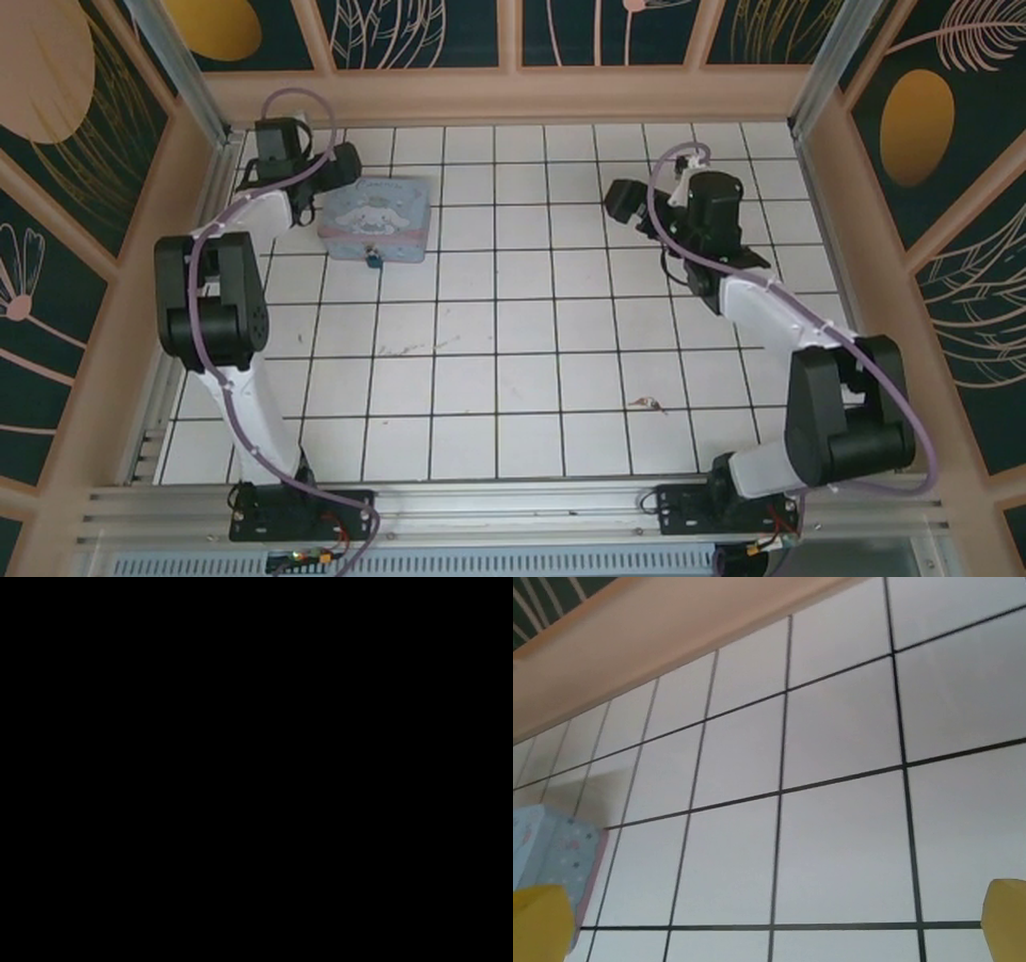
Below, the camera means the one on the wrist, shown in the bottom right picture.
the printed tin at (516, 857) left-right relation to gripper: left
